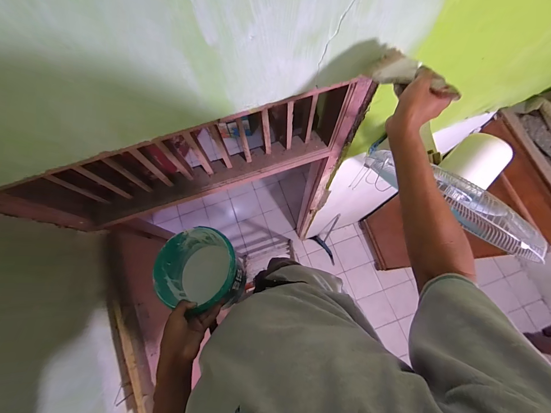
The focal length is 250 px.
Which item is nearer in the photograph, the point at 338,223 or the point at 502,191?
the point at 502,191

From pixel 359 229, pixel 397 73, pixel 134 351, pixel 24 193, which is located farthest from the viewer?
pixel 359 229

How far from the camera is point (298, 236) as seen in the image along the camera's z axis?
2831 mm

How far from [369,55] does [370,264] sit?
8.351ft

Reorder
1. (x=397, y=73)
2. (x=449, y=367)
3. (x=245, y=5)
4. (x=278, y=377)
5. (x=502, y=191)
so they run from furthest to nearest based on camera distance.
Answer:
(x=502, y=191)
(x=397, y=73)
(x=245, y=5)
(x=278, y=377)
(x=449, y=367)

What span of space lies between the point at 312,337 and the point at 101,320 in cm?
75.8

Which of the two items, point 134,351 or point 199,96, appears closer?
point 199,96

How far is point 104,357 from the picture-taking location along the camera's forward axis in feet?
2.39

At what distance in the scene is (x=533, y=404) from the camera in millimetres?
153

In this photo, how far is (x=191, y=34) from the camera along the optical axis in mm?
330

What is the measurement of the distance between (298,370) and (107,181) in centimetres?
75.0

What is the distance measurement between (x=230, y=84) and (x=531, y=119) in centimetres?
111.9

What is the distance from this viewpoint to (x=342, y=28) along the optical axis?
39.7cm

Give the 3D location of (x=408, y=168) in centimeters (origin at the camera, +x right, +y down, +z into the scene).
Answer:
(19.7, -5.7, 37.8)

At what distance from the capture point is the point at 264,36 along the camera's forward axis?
367 millimetres

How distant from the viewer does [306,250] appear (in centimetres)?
288.4

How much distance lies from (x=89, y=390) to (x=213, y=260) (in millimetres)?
449

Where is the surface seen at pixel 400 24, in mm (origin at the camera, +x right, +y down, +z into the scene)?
(209, -305, 426)

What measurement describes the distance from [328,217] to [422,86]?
246.1cm

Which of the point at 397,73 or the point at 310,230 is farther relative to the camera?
the point at 310,230

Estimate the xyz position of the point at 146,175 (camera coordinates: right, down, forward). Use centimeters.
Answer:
(-38.0, -9.1, 74.8)

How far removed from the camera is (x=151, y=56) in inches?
13.47

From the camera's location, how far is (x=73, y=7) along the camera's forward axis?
0.857ft
